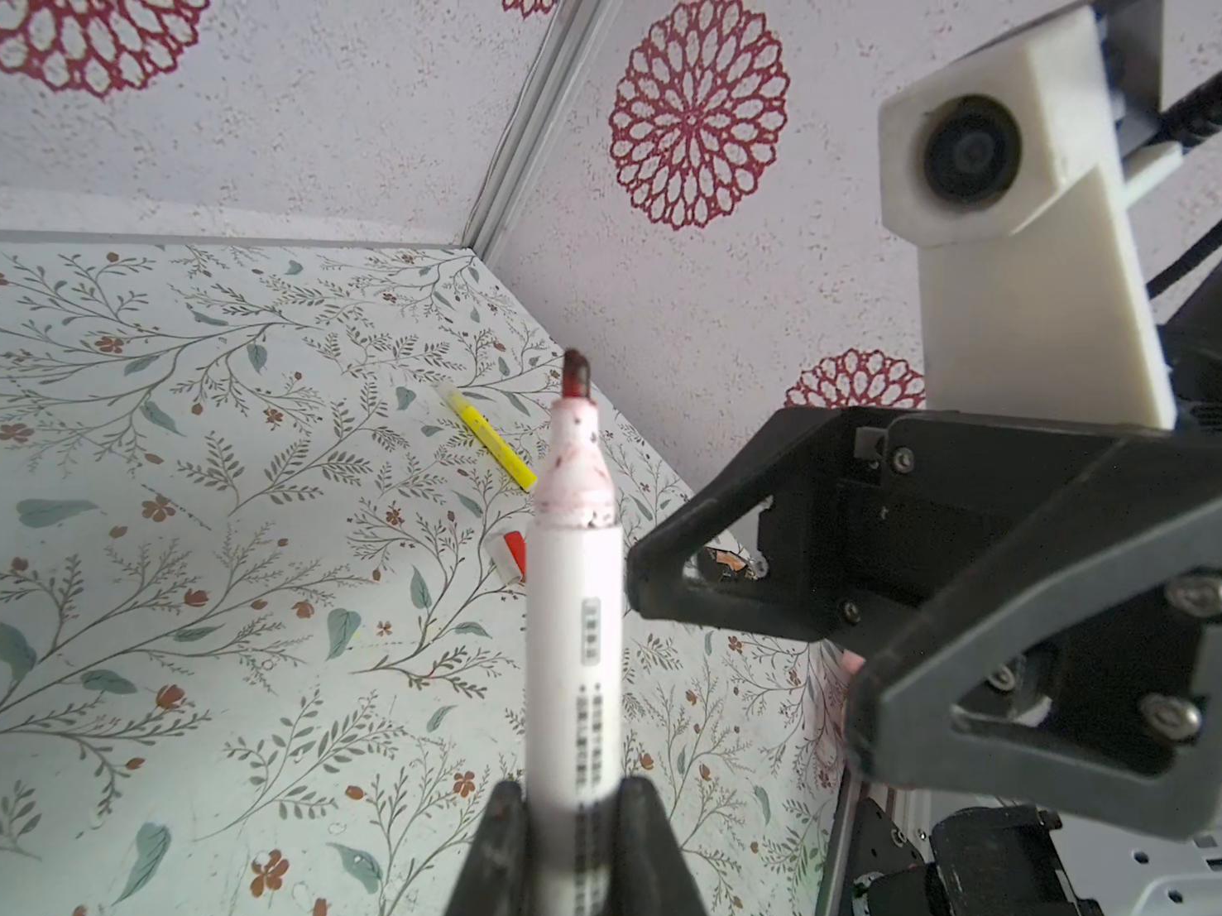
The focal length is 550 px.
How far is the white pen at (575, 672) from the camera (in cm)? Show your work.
Physical size ~ 1.4 cm
Edge pixels: (526, 672), (621, 672)
Apparent size = 621 - 526 = 95 px
Distance from the camera = focal length * physical size / apparent size = 550 * 1.4 / 95 = 8.1 cm
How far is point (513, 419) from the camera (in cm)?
57.5
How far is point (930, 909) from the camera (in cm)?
37.9
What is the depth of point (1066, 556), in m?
0.09
